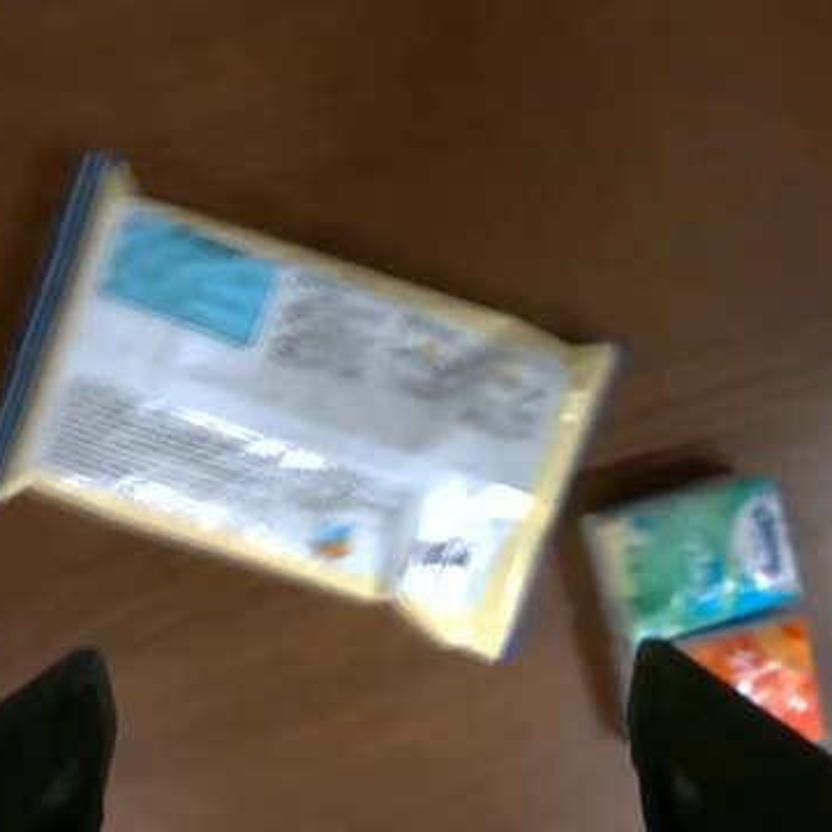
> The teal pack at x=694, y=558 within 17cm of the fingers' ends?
no
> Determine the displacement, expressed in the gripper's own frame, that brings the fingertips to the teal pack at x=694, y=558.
right: 12.5cm, down: 10.7cm and forward: 16.9cm
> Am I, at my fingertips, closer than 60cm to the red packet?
yes
